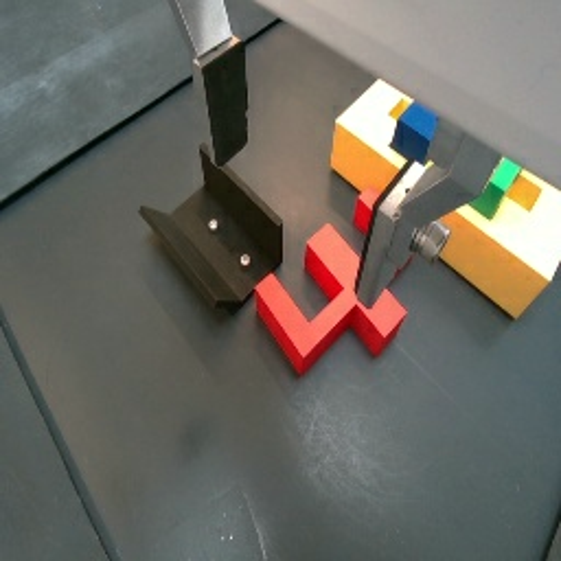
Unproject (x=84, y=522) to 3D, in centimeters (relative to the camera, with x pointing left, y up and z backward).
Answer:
(13.9, -13.4, -24.8)

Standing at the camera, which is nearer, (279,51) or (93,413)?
(93,413)

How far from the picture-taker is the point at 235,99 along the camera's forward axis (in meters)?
0.16

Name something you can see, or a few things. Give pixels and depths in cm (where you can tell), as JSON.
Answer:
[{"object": "fixture", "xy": [215, 237], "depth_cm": 36.3}, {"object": "board", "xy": [450, 220]}]

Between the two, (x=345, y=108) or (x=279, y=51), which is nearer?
(x=345, y=108)

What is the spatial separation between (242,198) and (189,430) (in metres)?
0.17

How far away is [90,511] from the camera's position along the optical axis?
26.0cm

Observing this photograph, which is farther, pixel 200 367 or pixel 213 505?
pixel 200 367

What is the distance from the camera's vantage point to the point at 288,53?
525 millimetres

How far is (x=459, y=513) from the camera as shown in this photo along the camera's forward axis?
0.26 metres

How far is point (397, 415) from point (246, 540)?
0.14 m

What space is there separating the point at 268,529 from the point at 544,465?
226 millimetres

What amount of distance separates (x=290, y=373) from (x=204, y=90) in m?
0.21

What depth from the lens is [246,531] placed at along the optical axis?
255mm

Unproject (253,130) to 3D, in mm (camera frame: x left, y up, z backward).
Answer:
(28, 147, -449)

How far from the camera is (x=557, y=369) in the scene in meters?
0.31

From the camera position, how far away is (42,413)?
29.2 centimetres

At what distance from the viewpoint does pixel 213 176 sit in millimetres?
366
